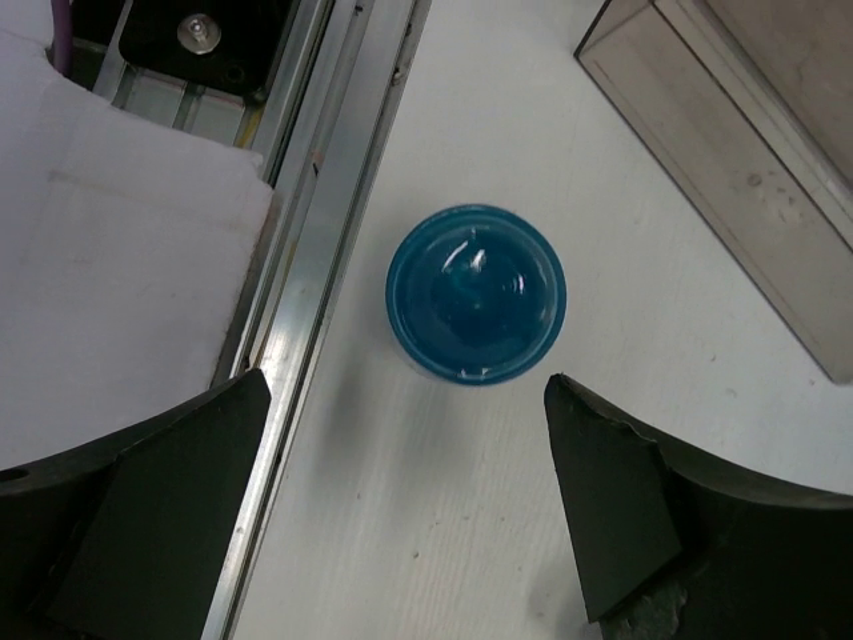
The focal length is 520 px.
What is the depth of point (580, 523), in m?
0.12
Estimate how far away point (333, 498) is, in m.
0.24
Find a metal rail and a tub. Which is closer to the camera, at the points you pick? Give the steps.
Metal rail: pixel (300, 307), depth ≈ 25.1 cm
Tub: pixel (476, 294), depth ≈ 18.5 cm
Depths: 18.5 < 25.1
Answer: tub
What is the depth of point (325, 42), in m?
0.27
